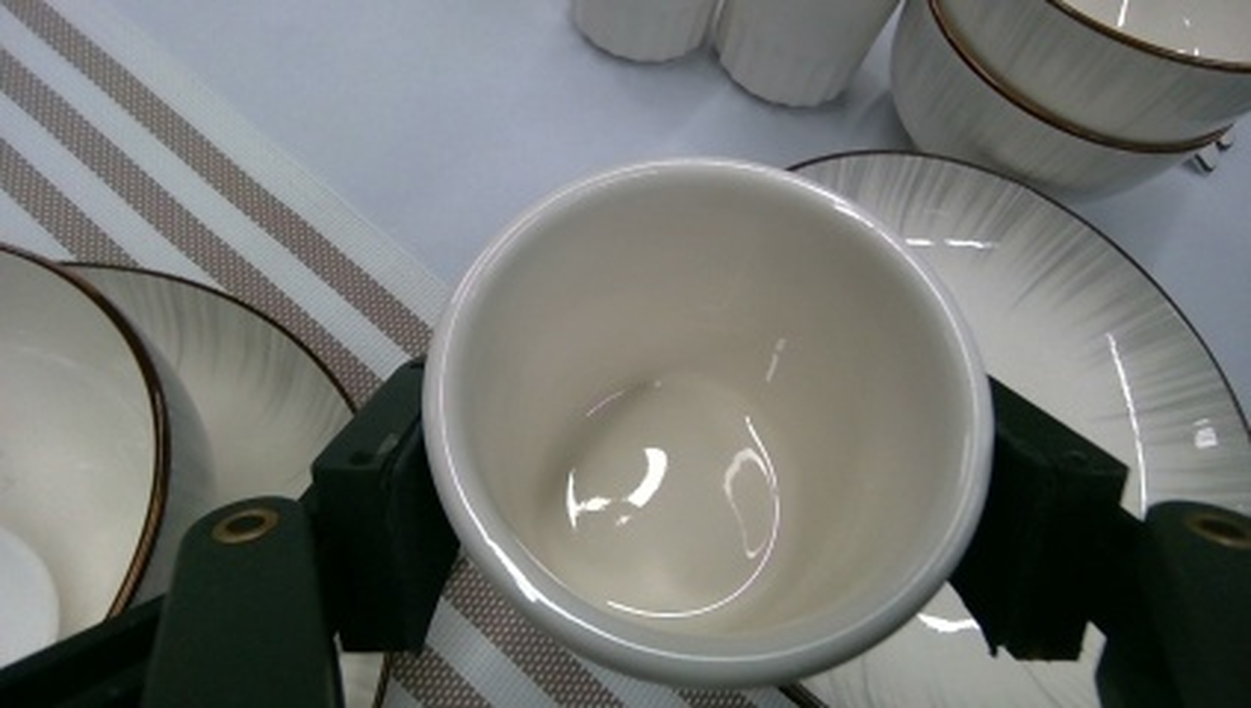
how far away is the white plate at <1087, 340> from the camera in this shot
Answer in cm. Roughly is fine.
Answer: 22 cm.
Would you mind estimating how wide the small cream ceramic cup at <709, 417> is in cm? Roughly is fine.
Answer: 6 cm.
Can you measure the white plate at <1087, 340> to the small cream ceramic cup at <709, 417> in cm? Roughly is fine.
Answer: 17 cm.
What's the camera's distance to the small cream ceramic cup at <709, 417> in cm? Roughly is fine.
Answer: 12 cm.
